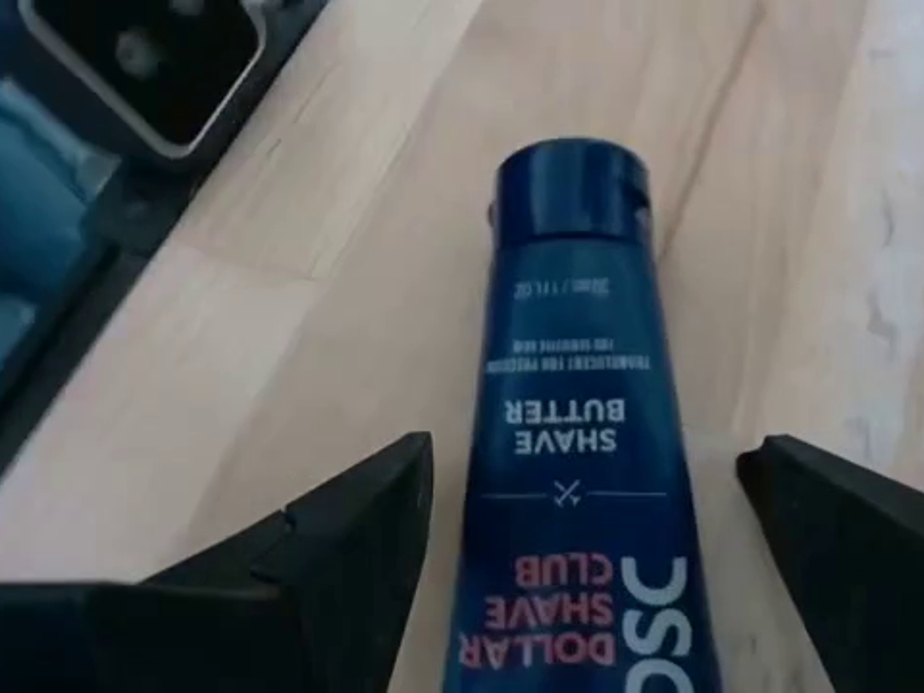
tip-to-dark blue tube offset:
0.1 inches to the left, 0.2 inches down, 1.1 inches back
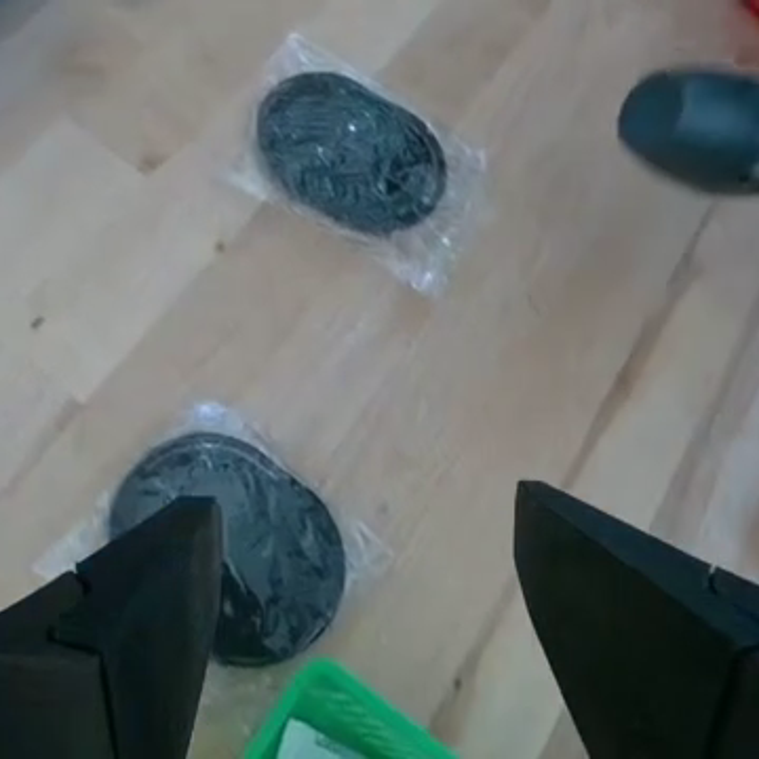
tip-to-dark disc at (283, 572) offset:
0.7 inches to the left, 4.1 inches down, 5.1 inches forward
